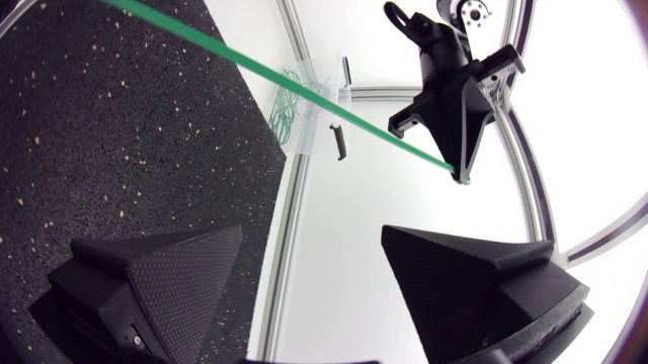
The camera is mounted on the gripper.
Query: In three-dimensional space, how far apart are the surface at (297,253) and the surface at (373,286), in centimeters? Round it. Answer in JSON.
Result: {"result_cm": 23}
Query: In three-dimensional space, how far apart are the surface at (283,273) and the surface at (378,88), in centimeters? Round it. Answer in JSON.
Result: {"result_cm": 72}
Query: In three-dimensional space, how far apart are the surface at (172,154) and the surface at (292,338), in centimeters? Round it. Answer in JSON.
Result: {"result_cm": 52}
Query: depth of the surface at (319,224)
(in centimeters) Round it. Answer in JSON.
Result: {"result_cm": 64}
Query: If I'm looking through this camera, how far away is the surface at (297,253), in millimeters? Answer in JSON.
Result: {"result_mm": 610}
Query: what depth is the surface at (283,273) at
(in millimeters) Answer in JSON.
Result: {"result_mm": 544}
